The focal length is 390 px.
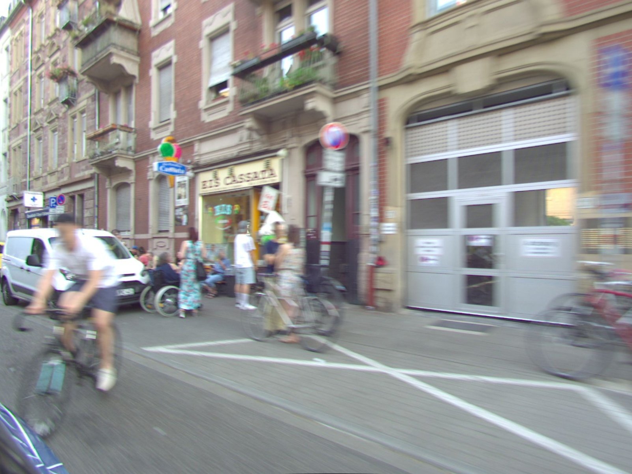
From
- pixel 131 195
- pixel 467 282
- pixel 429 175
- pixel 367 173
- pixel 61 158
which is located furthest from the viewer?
pixel 61 158

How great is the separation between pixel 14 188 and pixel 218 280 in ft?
72.7

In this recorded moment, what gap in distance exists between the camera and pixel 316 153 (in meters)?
9.08

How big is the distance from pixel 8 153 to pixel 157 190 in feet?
62.9

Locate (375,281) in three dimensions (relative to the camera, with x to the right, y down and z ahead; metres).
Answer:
(1.17, 0.83, 7.58)

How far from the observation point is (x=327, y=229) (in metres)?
10.1

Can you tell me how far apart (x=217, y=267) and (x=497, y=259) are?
696cm

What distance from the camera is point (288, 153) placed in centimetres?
938

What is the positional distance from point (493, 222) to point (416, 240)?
1.46 meters

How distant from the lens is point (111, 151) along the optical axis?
1565 centimetres

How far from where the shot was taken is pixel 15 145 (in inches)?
993

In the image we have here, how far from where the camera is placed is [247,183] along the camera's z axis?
34.0 ft

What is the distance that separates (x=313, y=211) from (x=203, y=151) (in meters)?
4.31

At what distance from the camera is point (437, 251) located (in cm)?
714

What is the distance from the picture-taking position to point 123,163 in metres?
14.6

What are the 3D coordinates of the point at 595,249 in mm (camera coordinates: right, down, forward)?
(3908, 177, 5315)

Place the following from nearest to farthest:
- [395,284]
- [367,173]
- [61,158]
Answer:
[395,284] → [367,173] → [61,158]

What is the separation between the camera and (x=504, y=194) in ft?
21.0

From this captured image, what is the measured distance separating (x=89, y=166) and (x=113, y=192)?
86.0 inches

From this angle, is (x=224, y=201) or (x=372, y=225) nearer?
(x=372, y=225)

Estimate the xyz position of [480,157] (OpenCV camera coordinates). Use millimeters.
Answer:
(2836, -1330, 6649)

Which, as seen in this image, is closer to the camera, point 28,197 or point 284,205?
point 284,205

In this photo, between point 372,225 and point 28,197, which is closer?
point 372,225
